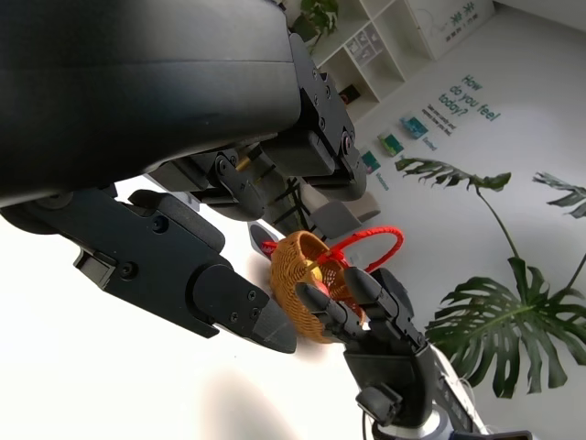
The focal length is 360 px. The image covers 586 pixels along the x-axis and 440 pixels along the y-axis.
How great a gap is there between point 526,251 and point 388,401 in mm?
2596

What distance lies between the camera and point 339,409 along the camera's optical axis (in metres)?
0.519

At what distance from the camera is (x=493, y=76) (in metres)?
3.221

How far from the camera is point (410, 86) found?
12.399ft

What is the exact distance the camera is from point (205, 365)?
36.6 cm

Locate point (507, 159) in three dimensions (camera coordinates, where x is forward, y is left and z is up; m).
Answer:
(2.809, -1.636, 0.470)

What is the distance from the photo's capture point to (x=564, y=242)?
2343 mm

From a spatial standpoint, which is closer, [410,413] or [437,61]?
[410,413]

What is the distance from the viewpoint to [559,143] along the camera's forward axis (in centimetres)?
262.8

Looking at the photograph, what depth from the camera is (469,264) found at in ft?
8.663

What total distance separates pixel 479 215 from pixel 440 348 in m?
1.656

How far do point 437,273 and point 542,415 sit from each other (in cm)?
105.3

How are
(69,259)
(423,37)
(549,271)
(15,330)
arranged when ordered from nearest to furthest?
(15,330), (69,259), (549,271), (423,37)

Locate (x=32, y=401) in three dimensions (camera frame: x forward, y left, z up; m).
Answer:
(0.227, 0.168, -0.114)

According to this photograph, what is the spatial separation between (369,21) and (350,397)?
3684 mm

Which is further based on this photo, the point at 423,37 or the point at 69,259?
the point at 423,37

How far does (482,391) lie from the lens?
7.395 feet

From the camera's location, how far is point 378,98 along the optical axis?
395.2 centimetres

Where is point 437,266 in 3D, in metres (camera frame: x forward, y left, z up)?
(2.775, -1.067, -0.354)

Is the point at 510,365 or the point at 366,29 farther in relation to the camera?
the point at 366,29

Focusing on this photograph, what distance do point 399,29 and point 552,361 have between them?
345.7 centimetres

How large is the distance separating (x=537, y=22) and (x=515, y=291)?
247.0 centimetres

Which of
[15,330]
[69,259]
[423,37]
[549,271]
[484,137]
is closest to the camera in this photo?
[15,330]
